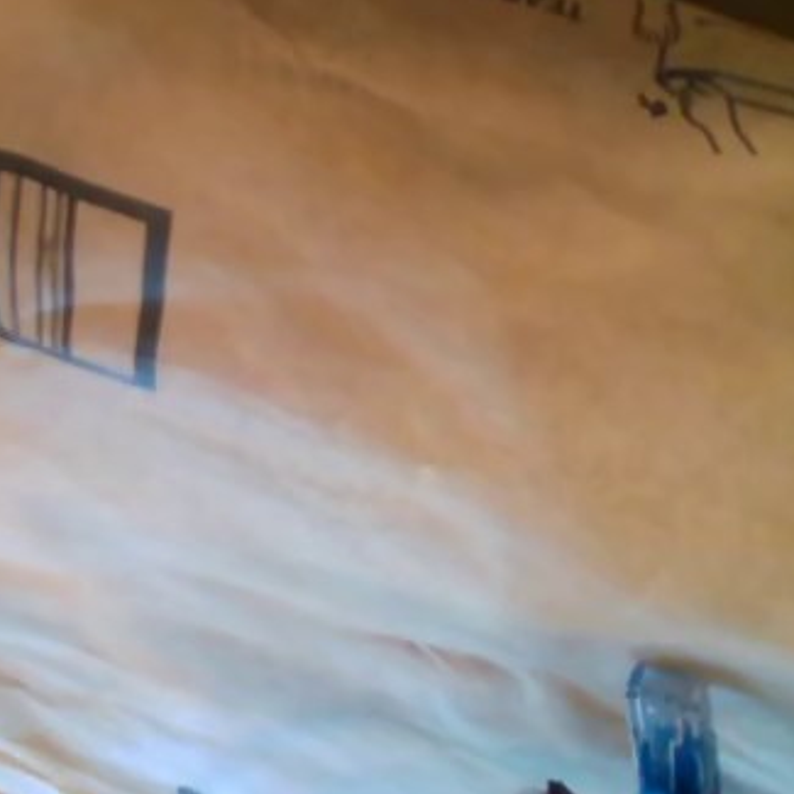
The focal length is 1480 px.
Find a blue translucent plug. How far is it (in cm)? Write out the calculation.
Position in the image: (668, 731)
Edges: (630, 734), (712, 723)
Size in the image = √((712 - 630)² + (734 - 723)²) = 83 px
Physical size ≈ 1.3 cm
Depth = focal length × physical size / size in the image = 1480 × 1.3 / 83 = 23.2 cm
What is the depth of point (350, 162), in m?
0.171
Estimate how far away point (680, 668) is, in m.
0.228
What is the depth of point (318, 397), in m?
0.195
